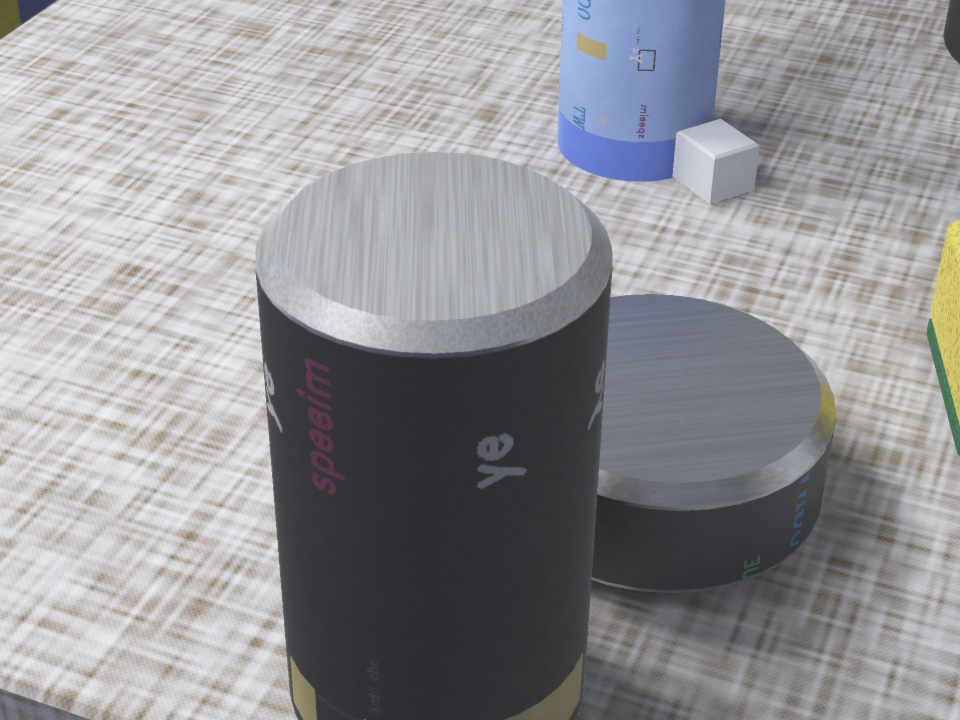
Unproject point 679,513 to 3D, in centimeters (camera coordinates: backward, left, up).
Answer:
(-39.1, -4.6, -3.5)

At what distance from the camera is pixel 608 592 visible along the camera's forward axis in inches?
16.21

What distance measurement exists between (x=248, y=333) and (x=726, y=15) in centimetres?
27.4

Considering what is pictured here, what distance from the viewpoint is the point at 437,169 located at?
33.2 cm

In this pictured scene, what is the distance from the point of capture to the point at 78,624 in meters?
0.40

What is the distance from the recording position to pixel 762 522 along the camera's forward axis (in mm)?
400

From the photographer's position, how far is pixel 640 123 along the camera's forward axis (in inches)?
21.89

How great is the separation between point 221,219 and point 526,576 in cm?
25.3

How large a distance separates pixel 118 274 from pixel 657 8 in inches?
7.31

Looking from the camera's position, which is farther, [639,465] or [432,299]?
[639,465]

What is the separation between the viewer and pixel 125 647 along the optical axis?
0.40 m

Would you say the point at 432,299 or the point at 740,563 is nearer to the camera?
the point at 432,299

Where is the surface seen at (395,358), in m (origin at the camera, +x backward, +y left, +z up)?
(-0.291, 0.014, 0.000)

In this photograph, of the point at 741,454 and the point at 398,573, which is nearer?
the point at 398,573

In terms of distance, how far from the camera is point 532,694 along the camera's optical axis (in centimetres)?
34.9

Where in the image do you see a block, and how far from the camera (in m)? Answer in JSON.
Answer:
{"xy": [715, 161], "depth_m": 0.547}

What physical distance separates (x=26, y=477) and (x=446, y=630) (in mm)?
162

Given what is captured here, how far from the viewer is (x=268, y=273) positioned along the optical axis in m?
0.31
